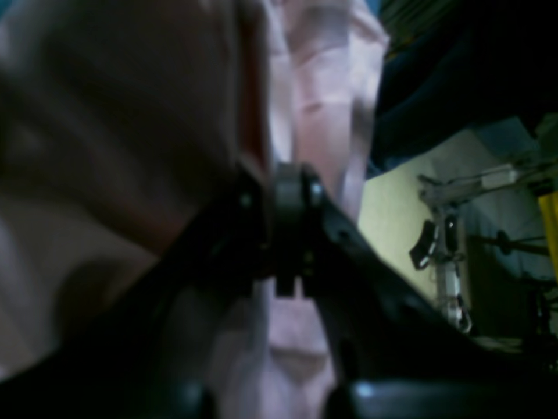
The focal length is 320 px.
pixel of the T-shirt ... x=75, y=146
